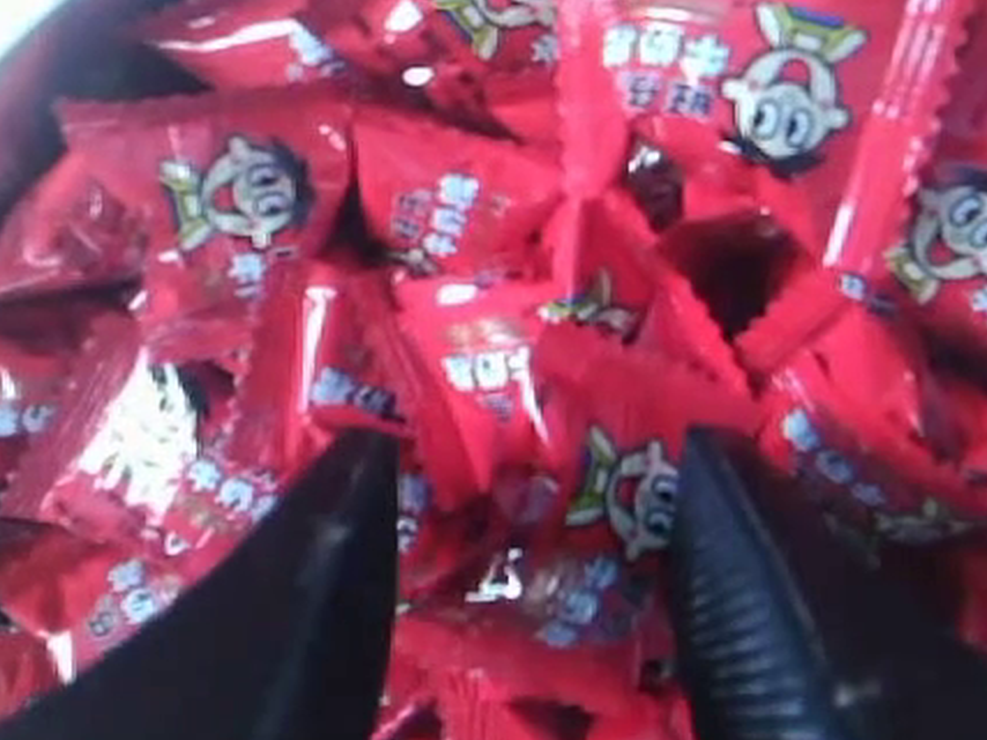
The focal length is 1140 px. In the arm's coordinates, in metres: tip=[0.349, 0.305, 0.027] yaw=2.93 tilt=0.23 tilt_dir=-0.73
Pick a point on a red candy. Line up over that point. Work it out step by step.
Red candy: pixel (750, 72)
Going straight down, the gripper lands at: (555, 466)
Gap right in the picture ≈ 0.019 m
Gap up in the picture ≈ 0.046 m
Picture right, in the arm's axes = (cos(yaw), sin(yaw)) = (cos(2.93), sin(2.93)) = (-0.978, 0.210)
Picture up, in the arm's axes = (-sin(yaw), cos(yaw)) = (-0.210, -0.978)
Move = gap right × picture right + gap up × picture up = 0.019 × (-0.978, 0.210) + 0.046 × (-0.210, -0.978) = (-0.028, -0.041) m
Goal = tip + move = (0.349, 0.305) + (-0.028, -0.041) = (0.321, 0.264) m
Length of the move = √((-0.028)² + (-0.041)²) = 0.050 m
Already lined up (within 0.02 m)? 0.050 ≥ 0.02, so no
